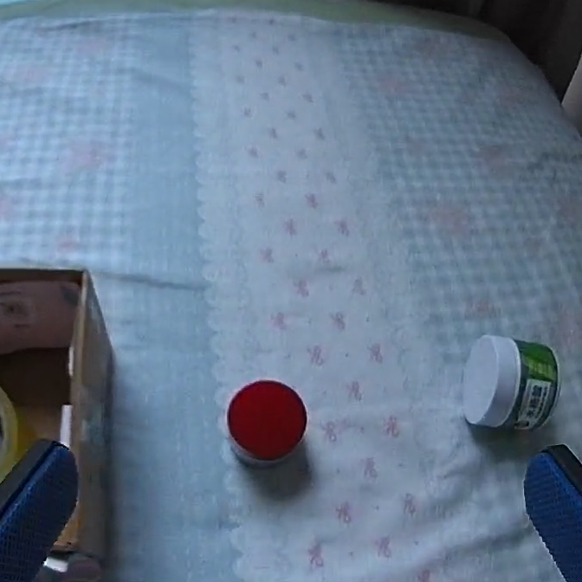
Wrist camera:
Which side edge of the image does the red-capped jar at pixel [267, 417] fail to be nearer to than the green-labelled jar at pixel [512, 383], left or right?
right
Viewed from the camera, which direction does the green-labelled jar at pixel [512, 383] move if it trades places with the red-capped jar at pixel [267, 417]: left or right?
left
